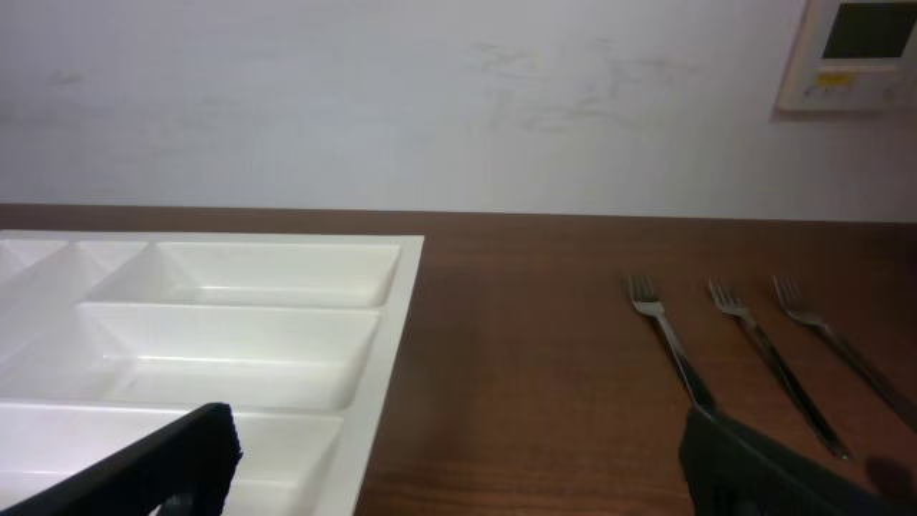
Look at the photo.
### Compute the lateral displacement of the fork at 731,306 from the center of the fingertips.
Lining my fingers up with the fork at 731,306 takes a sideways move of 25.5 centimetres to the right.

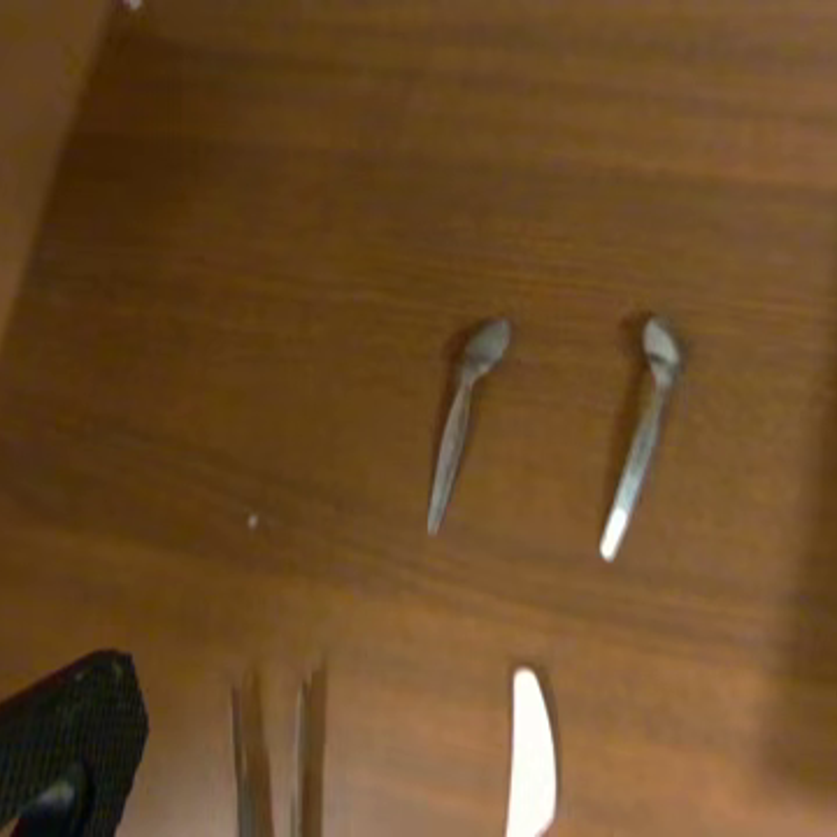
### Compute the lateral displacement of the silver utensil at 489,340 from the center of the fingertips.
Lining my fingers up with the silver utensil at 489,340 takes a sideways move of 1.0 centimetres to the left.

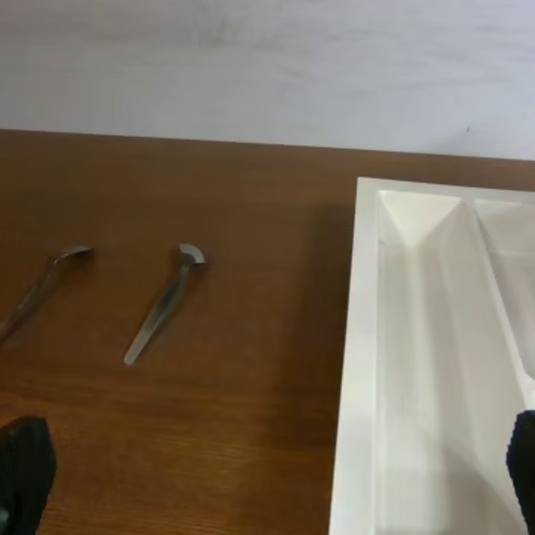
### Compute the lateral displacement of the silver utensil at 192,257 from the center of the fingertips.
Lining my fingers up with the silver utensil at 192,257 takes a sideways move of 8.0 centimetres to the left.

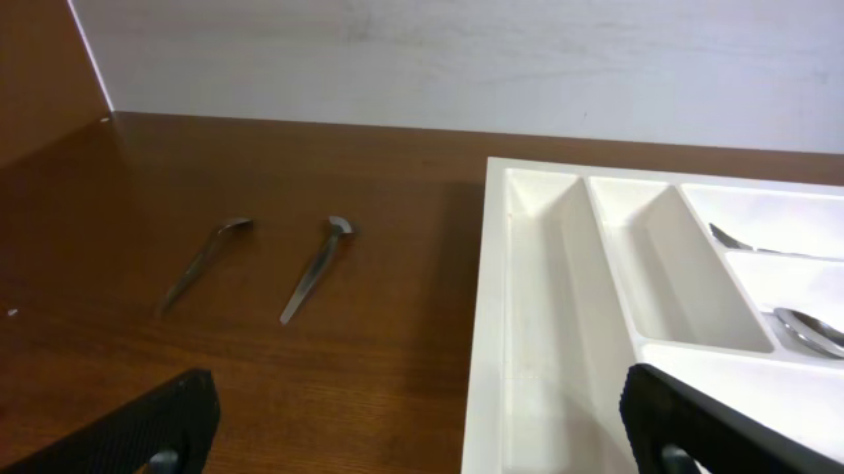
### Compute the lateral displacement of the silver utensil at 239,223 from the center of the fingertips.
Lining my fingers up with the silver utensil at 239,223 takes a sideways move of 18.1 centimetres to the left.

